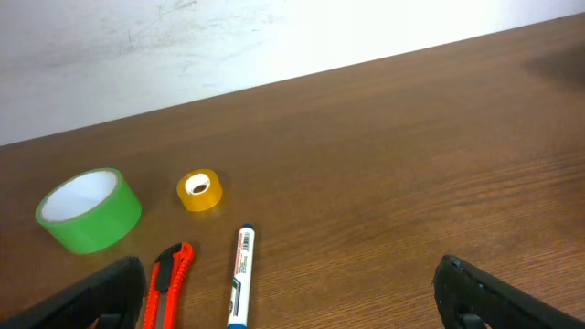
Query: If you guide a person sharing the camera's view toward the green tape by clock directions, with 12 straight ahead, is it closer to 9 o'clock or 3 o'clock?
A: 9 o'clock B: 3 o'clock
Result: A: 9 o'clock
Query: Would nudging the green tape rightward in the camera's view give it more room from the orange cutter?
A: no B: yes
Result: A: no
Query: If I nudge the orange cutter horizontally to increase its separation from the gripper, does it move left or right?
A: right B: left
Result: B: left
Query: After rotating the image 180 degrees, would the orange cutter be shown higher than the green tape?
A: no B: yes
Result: B: yes
